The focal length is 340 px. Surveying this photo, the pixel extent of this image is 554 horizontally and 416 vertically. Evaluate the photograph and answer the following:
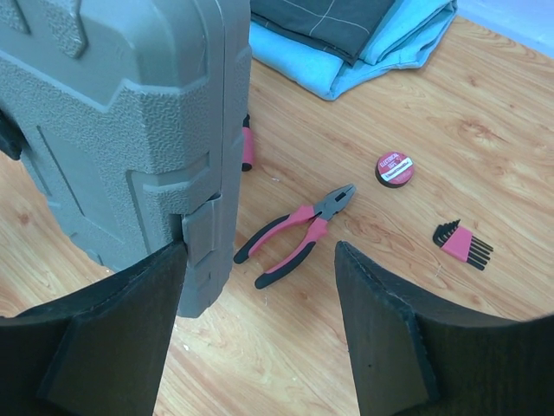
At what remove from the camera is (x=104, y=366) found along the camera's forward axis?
7.8 centimetres

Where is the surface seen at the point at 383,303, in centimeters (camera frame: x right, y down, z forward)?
(2.8, 2.5, 8.5)

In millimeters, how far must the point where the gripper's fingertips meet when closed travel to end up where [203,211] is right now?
30

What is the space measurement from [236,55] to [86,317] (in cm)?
9.5

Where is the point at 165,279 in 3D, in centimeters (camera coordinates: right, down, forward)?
(-3.9, 2.6, 12.1)

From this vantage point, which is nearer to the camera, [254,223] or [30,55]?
[30,55]

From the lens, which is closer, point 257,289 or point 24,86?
point 24,86

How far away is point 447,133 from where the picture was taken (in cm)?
41.9

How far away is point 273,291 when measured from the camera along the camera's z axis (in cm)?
37.8

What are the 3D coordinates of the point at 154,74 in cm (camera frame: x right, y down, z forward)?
(-3.4, -3.7, 9.6)

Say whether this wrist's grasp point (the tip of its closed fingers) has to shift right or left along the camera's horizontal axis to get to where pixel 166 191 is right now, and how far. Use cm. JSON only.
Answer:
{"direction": "left", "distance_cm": 3.5}

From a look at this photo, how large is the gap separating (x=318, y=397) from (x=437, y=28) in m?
0.48

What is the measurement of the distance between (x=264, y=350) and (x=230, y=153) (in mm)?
276

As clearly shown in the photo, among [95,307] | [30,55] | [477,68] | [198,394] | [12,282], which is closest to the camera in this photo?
[95,307]

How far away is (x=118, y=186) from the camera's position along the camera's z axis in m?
0.14

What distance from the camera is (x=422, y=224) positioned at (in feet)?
1.27

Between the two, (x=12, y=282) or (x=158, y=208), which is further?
(x=12, y=282)

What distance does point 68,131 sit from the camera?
5.12 inches

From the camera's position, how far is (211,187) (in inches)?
5.76

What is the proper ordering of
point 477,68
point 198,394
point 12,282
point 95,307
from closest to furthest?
point 95,307
point 198,394
point 12,282
point 477,68

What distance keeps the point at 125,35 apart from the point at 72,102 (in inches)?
1.70

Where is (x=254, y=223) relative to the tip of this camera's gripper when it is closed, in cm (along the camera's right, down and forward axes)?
(-1.7, 0.1, 25.6)

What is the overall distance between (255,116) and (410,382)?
1.365 ft

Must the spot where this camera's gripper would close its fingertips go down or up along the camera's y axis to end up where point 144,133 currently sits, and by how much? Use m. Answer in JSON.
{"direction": "up", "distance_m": 0.043}

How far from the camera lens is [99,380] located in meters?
0.08

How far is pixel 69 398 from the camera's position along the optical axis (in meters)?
0.07
